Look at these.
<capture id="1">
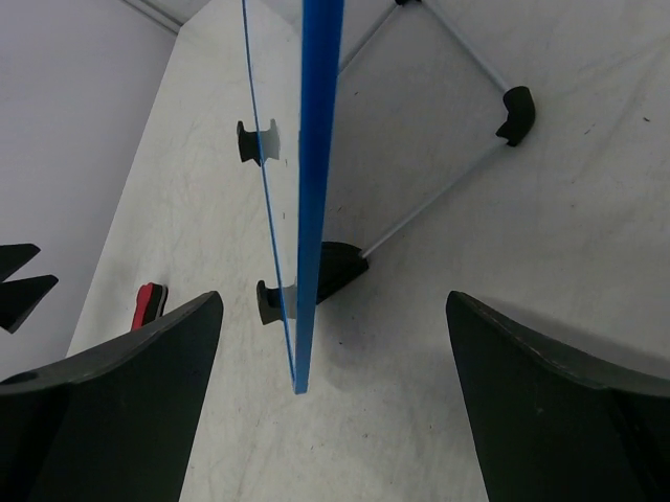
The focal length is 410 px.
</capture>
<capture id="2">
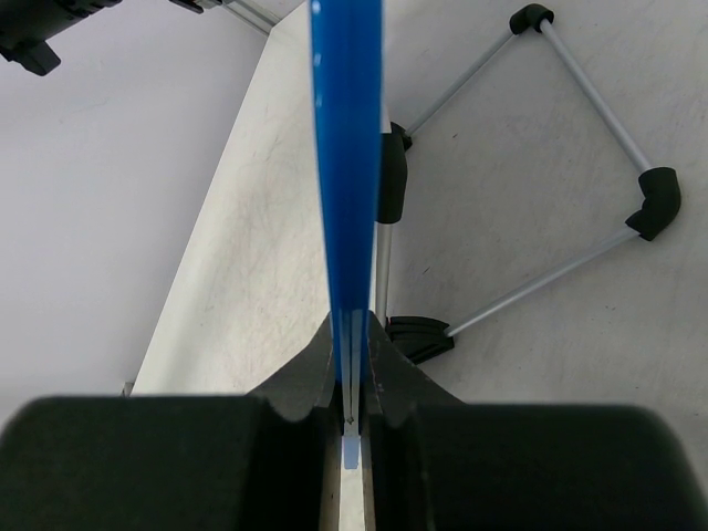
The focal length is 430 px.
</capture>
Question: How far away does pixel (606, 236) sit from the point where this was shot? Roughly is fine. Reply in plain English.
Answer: I'd say 0.17 meters.

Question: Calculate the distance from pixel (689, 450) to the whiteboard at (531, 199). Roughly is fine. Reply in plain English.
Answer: Just about 0.11 meters.

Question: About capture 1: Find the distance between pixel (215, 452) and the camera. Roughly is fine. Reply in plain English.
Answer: Roughly 0.29 meters.

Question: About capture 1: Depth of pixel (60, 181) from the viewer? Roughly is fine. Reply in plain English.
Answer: Approximately 0.70 meters.

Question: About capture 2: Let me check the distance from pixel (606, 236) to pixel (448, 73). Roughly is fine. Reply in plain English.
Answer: Close to 0.17 meters.

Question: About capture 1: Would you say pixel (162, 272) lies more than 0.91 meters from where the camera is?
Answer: No

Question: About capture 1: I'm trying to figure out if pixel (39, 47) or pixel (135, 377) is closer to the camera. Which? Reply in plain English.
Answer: Pixel (135, 377).

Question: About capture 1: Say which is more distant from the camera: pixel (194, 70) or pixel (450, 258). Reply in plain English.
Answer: pixel (194, 70)

